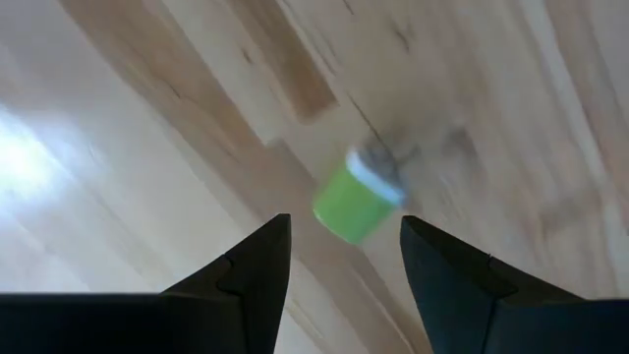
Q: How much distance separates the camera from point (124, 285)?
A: 23 centimetres
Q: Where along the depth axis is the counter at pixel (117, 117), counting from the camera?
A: 17 centimetres
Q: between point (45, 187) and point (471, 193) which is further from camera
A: point (45, 187)
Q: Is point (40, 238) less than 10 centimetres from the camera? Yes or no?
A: no
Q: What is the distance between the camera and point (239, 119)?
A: 16 centimetres
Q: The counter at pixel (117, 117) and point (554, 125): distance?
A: 22 centimetres
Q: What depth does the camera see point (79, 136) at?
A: 18 centimetres
